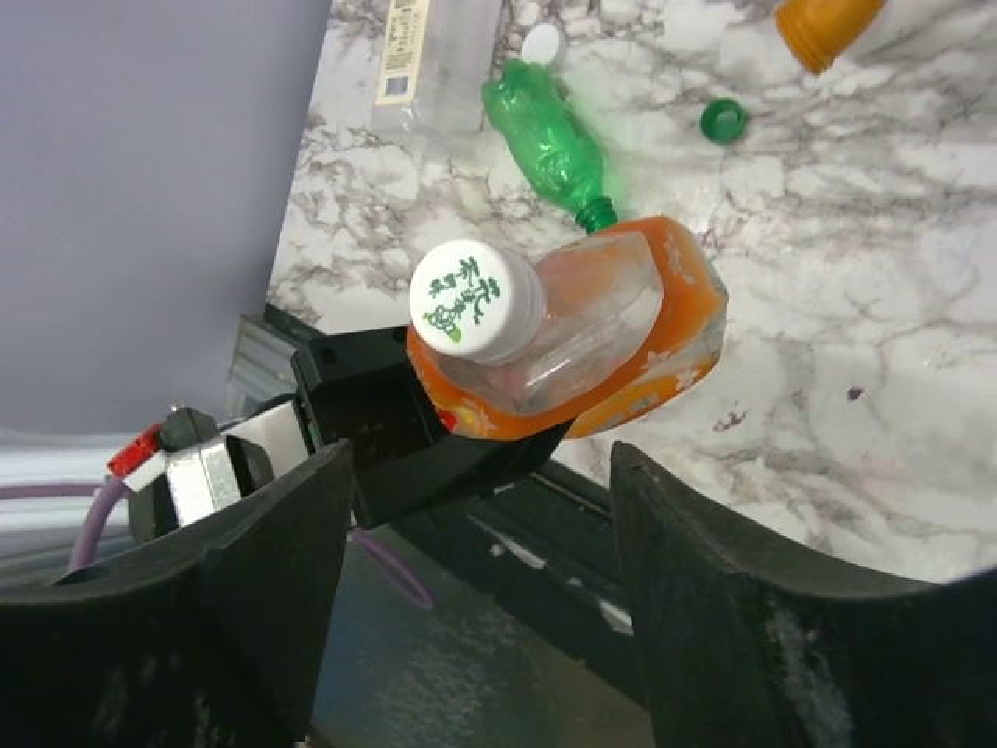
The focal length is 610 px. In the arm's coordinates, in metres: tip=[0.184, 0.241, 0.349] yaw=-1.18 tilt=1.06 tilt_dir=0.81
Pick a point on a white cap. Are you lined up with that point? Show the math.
White cap: at (475, 292)
Spot straight below the gripper: (783, 423)
Offset right in the image ≈ 0.003 m
Offset up in the image ≈ 0.040 m
Image right, in the arm's axes = (cos(yaw), sin(yaw)) = (cos(-1.18), sin(-1.18)) = (0.381, -0.925)
Image up, in the arm's axes = (-sin(yaw), cos(yaw)) = (0.925, 0.381)
Move = offset right × image right + offset up × image up = 0.003 × (0.381, -0.925) + 0.040 × (0.925, 0.381) = (0.038, 0.012) m
New position = tip + move = (0.184, 0.241) + (0.038, 0.012) = (0.222, 0.253) m
Distance to move = √(0.038² + 0.012²) = 0.040 m
Lined up (within 0.02 m)? 0.040 ≥ 0.02, so no
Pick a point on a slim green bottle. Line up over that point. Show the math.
Slim green bottle: at (558, 156)
Spot straight below the gripper: (783, 423)
Offset right in the image ≈ -0.140 m
Offset up in the image ≈ 0.205 m
Image right, in the arm's axes = (cos(yaw), sin(yaw)) = (cos(-1.18), sin(-1.18)) = (0.381, -0.925)
Image up, in the arm's axes = (-sin(yaw), cos(yaw)) = (0.925, 0.381)
Move = offset right × image right + offset up × image up = -0.140 × (0.381, -0.925) + 0.205 × (0.925, 0.381) = (0.136, 0.208) m
New position = tip + move = (0.184, 0.241) + (0.136, 0.208) = (0.320, 0.449) m
Distance to move = √(0.136² + 0.208²) = 0.249 m
Lined up already (within 0.02 m)? 0.249 ≥ 0.02, so no
